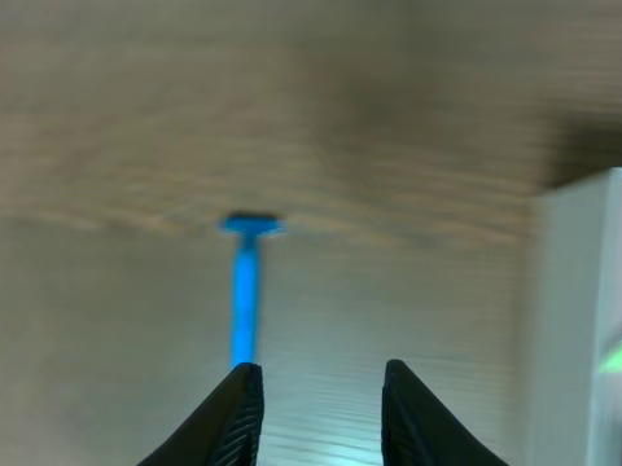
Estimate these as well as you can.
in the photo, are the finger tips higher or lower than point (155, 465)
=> higher
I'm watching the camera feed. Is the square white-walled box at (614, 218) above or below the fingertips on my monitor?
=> above
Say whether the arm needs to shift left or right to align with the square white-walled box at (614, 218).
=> right
